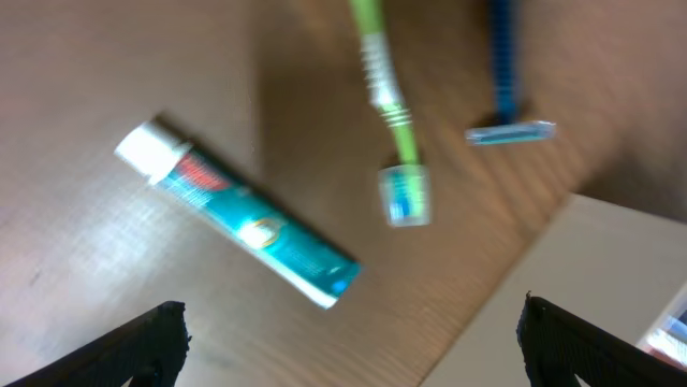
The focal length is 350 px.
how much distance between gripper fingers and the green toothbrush 124 mm
